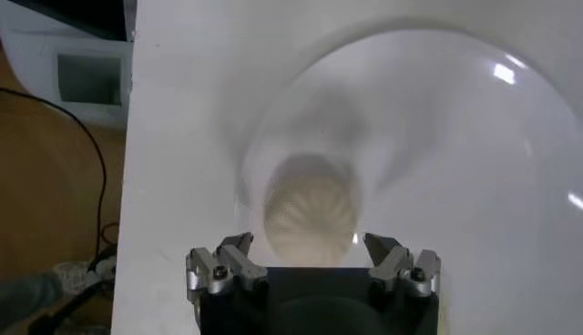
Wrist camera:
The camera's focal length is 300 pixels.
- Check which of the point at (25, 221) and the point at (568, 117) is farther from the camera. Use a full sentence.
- Of the point at (25, 221) and the point at (568, 117), the camera is farther from the point at (25, 221).
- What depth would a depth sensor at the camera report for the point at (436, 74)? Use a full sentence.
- In camera coordinates, the point at (436, 74) has a depth of 26.1 cm.
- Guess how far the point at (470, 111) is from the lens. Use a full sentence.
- The point at (470, 111) has a depth from the camera of 26.9 cm.
